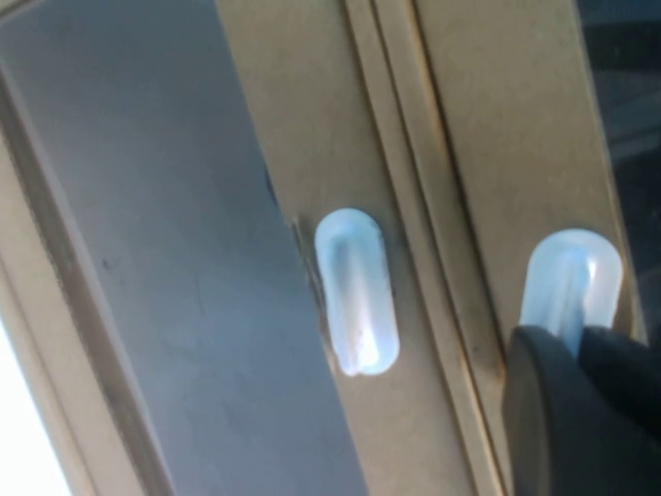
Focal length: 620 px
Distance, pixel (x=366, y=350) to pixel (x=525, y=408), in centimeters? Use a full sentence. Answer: The straight-line distance between pixel (x=366, y=350) and pixel (x=525, y=408) is 4.5 centimeters.
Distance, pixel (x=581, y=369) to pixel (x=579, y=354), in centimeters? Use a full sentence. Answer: The straight-line distance between pixel (x=581, y=369) and pixel (x=579, y=354) is 0.6 centimeters.
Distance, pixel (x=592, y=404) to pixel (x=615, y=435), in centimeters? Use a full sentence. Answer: The straight-line distance between pixel (x=592, y=404) and pixel (x=615, y=435) is 0.8 centimeters.
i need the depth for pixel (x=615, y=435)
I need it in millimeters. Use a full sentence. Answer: Looking through the camera, pixel (x=615, y=435) is about 77 millimeters away.
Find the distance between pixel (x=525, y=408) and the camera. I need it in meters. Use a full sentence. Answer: In camera coordinates, pixel (x=525, y=408) has a depth of 0.107 meters.
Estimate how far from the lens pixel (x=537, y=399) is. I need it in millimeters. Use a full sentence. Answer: Pixel (x=537, y=399) lies at roughly 96 millimeters from the camera.
